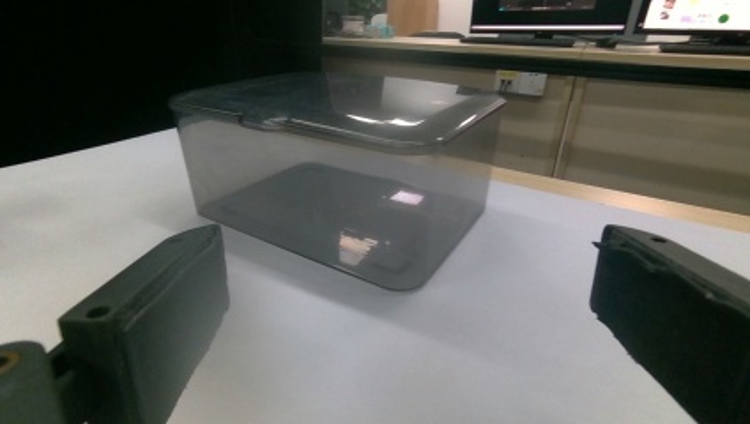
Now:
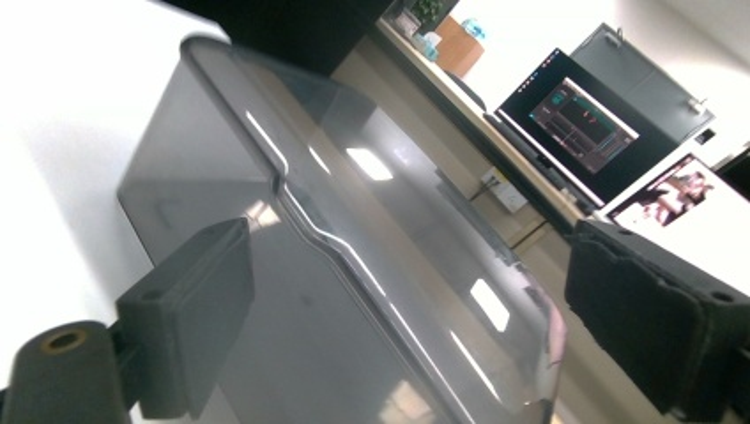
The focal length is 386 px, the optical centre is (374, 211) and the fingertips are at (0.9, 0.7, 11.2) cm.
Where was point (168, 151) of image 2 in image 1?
[202, 169]
